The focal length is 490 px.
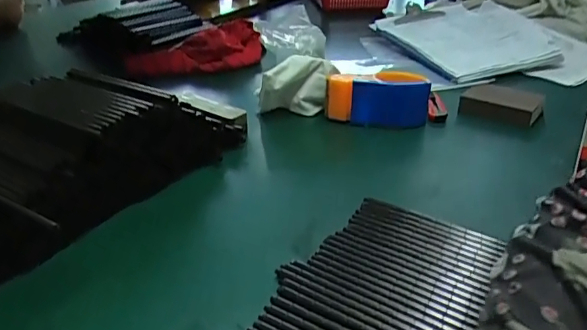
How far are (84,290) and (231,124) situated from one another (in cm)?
27.0

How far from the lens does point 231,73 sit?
838 millimetres

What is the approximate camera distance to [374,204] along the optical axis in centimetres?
48.3

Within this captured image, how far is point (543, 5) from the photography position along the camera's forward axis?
1.067 meters

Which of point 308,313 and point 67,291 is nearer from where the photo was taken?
point 308,313

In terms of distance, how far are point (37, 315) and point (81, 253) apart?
7.2 cm

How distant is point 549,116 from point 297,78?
1.154 feet

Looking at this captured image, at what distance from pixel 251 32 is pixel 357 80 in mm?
327

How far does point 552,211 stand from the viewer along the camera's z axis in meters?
0.284

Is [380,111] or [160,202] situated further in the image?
[380,111]

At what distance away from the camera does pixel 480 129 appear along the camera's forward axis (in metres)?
0.661

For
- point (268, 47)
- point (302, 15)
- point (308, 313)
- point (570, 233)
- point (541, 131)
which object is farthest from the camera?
point (302, 15)

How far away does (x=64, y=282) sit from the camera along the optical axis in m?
0.421

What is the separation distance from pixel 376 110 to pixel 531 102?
0.687 ft

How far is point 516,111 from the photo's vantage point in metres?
0.665

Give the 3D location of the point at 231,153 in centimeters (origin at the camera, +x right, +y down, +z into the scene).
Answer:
(-7.4, -1.4, 59.1)

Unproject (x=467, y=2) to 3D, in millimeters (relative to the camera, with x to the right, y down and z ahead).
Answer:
(406, -378, 1143)

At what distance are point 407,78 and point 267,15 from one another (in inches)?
26.59

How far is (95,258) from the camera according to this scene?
0.449m

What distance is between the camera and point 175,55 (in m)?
0.861

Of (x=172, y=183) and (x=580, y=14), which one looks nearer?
(x=172, y=183)

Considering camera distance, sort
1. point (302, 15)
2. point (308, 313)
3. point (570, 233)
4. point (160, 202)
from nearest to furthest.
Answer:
point (570, 233) → point (308, 313) → point (160, 202) → point (302, 15)

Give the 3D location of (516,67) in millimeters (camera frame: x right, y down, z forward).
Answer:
(394, -172, 868)
